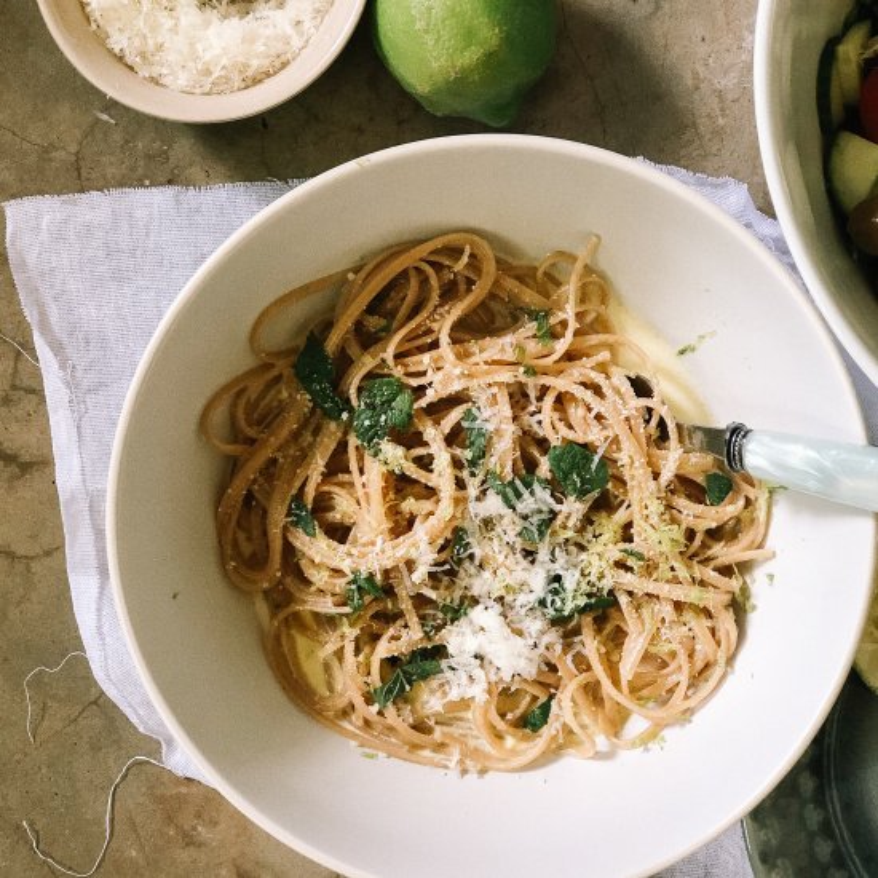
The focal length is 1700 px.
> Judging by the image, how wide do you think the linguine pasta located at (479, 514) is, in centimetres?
roughly 17.8 cm
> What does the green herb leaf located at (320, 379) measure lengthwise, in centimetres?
roughly 2.7 cm
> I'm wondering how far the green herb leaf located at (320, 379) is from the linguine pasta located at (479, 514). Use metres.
roughly 0.064 m
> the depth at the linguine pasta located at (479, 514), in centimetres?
roughly 51.0 cm
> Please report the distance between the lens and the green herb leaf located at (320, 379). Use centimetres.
roughly 51.7 cm
